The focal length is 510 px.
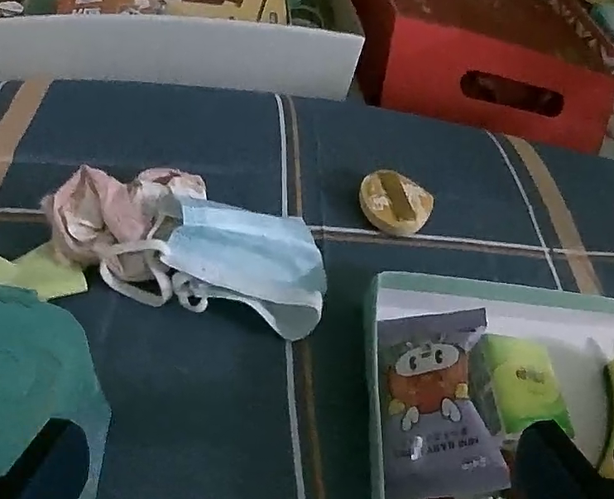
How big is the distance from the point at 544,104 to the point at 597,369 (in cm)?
37.9

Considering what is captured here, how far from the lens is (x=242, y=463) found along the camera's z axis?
0.223 meters

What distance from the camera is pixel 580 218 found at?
0.403 m

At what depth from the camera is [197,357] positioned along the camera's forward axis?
25.2 centimetres

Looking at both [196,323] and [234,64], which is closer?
[196,323]

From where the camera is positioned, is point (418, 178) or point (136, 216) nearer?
point (136, 216)

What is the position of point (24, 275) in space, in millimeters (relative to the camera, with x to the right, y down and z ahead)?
(-151, 12, 242)

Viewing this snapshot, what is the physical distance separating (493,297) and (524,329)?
3.8cm

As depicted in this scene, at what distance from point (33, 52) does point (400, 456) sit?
43.1 centimetres

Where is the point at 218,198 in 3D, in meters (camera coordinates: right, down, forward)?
(-0.057, -0.033, 0.323)

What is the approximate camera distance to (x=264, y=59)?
433 mm

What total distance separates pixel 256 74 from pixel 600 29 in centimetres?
51.6

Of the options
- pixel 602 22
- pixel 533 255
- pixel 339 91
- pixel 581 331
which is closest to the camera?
pixel 581 331

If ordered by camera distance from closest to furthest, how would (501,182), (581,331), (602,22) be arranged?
(581,331), (501,182), (602,22)

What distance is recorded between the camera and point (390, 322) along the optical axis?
0.893ft

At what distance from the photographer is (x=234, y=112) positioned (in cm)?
38.6

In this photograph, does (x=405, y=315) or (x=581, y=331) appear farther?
(x=581, y=331)

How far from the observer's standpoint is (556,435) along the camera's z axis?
0.096 meters

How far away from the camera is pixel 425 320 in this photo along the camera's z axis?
261 millimetres

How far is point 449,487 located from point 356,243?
0.165 metres

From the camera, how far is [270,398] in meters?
0.247

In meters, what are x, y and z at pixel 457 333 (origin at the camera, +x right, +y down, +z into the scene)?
(0.075, 0.042, 0.245)

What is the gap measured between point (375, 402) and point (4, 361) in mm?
160
